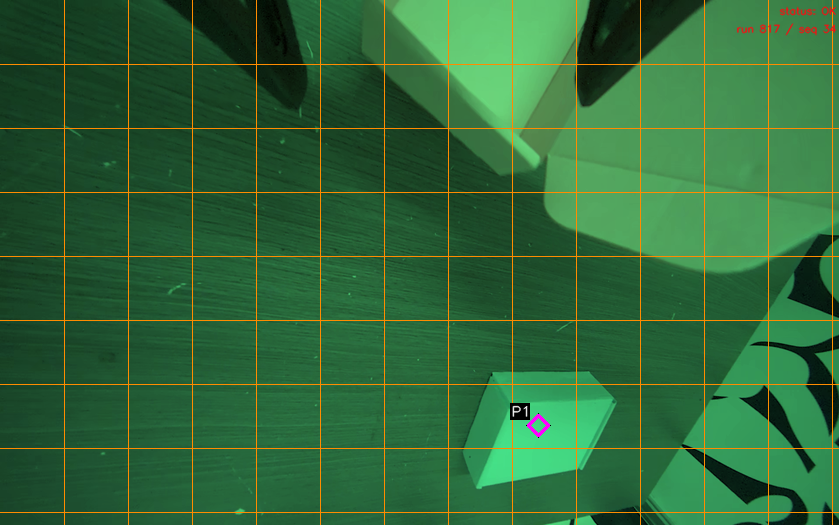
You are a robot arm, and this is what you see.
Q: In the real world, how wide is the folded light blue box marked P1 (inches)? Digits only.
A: 4.7
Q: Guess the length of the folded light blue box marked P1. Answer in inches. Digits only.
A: 6.8
